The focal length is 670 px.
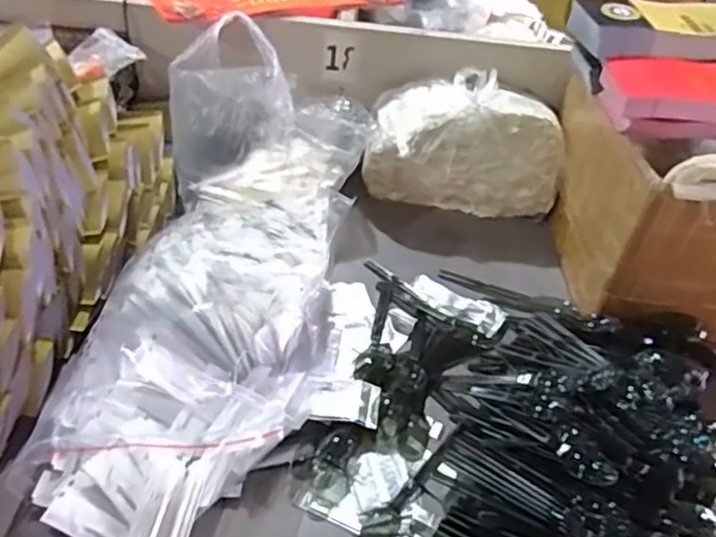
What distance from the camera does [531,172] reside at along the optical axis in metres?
0.890

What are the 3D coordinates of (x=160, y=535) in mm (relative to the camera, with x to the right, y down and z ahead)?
(-162, 218, 551)

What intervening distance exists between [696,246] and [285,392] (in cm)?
44.1

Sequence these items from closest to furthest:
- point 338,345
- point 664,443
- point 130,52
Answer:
point 664,443 < point 338,345 < point 130,52

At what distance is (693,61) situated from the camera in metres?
0.708

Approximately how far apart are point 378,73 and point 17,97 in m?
0.464

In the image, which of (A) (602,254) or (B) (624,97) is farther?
(A) (602,254)

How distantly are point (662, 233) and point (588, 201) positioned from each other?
0.112 m

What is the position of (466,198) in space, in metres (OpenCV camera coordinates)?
(0.148, -0.096, 0.924)

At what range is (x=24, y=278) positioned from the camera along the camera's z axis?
60.3cm

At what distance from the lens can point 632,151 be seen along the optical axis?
692 mm

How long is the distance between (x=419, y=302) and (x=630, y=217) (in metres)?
0.251

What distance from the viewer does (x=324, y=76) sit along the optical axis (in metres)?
0.918

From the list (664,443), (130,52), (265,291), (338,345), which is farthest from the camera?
(130,52)

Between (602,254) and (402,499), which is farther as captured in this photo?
(602,254)

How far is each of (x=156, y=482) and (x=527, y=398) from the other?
1.131ft

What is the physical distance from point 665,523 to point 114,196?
2.071ft

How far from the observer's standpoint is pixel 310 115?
32.12 inches

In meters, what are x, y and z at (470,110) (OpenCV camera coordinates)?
(0.140, -0.197, 0.841)

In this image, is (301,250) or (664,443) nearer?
(664,443)

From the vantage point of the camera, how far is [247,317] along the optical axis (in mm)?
639

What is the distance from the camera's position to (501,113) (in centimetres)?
83.6

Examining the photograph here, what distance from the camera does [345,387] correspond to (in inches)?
26.24
